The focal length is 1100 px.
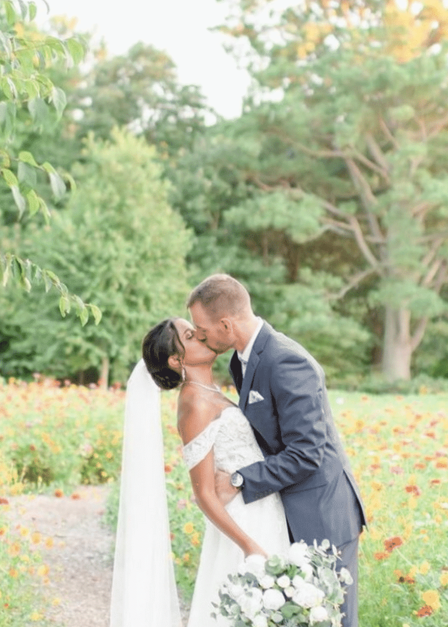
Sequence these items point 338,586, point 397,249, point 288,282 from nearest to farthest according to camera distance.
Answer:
point 338,586, point 397,249, point 288,282

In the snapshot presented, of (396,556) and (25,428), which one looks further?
(25,428)

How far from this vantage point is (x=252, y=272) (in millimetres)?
29089

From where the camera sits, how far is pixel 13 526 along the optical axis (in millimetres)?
8151

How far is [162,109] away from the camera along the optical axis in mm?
32979

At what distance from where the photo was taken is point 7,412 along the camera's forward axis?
1055cm

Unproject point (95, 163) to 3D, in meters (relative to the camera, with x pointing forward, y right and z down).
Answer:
(27.65, -3.24, -3.75)

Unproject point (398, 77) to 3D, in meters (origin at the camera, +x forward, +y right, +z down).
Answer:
(24.52, 3.84, -5.19)

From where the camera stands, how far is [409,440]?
847 cm

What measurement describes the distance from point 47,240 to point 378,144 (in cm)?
984

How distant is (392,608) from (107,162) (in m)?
20.2

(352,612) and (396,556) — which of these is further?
(396,556)

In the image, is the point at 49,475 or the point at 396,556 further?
the point at 49,475

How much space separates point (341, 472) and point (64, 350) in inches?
836

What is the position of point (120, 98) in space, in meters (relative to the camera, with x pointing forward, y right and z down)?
(32.16, -3.03, -6.25)

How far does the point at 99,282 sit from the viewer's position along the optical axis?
75.3 feet

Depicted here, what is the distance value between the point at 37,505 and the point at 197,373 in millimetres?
5989

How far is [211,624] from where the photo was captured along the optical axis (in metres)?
4.04

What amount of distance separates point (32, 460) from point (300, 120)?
17.7 meters

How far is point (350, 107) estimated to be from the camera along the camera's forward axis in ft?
84.6

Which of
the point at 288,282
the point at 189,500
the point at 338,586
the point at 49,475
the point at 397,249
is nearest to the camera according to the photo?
the point at 338,586

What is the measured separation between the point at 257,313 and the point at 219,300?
2499cm

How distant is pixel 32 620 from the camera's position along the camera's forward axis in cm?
615
